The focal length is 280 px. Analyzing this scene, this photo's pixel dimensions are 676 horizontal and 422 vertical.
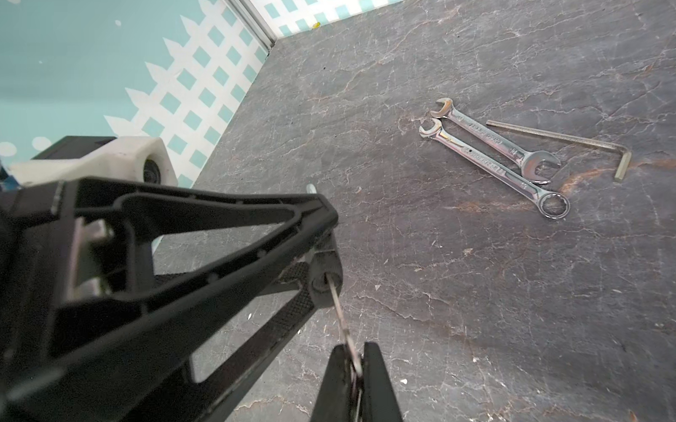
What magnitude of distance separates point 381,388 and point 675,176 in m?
0.26

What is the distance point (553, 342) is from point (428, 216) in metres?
0.13

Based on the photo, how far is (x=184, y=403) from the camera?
0.09 meters

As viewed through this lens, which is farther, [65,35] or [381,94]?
[65,35]

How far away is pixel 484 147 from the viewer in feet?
0.88

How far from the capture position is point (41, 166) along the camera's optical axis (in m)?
0.13

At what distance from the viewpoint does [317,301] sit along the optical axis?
0.12 meters

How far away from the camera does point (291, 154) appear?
443 mm

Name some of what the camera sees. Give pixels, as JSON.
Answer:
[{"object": "key", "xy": [339, 309]}]

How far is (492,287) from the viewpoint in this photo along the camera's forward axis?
0.22 meters

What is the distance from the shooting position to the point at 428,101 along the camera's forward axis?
13.19 inches

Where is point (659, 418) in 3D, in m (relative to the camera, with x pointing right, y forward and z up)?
(0.179, 0.147, -0.108)

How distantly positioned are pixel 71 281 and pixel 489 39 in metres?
0.41

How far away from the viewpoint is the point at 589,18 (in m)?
0.26

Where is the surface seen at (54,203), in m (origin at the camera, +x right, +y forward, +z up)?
(-0.076, 0.082, 0.002)

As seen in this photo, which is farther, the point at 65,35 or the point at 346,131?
the point at 65,35

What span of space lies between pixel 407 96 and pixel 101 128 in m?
0.53

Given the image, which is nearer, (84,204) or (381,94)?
(84,204)
